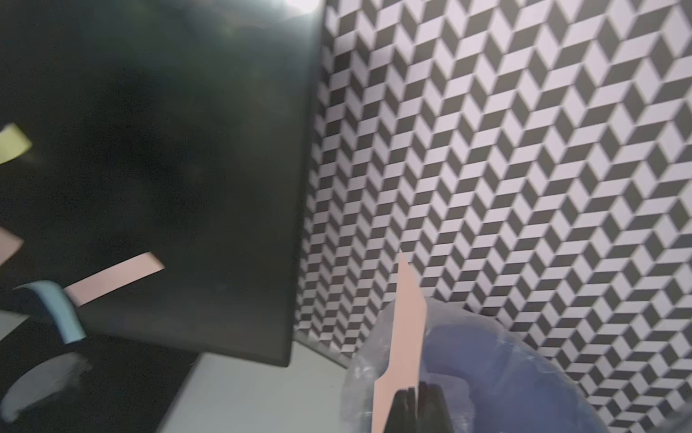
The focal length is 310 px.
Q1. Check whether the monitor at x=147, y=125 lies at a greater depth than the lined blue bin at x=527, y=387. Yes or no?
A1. No.

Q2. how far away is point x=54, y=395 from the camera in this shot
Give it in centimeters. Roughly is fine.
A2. Roughly 49 cm.

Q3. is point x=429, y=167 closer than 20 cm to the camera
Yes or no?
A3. No.

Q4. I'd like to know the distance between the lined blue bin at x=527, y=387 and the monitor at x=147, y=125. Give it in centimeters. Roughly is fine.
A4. Roughly 45 cm.

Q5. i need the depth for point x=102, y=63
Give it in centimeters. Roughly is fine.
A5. Roughly 27 cm.

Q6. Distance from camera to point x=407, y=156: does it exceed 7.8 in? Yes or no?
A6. Yes.

